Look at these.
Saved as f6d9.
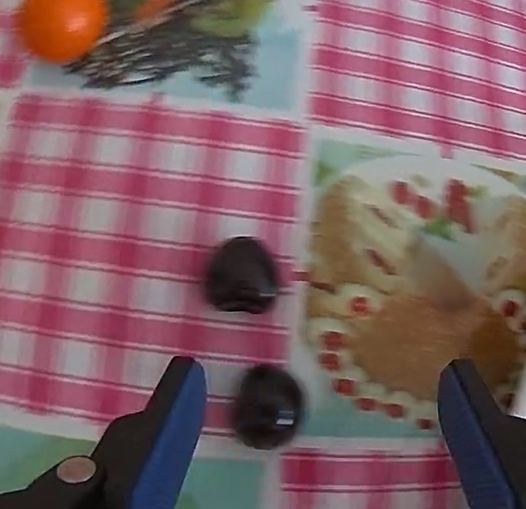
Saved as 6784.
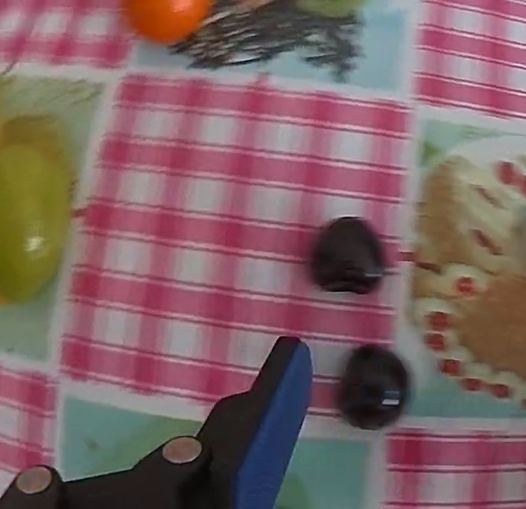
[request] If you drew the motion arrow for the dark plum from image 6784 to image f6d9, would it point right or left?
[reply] Left.
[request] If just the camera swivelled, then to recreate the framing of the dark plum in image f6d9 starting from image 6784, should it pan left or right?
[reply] Right.
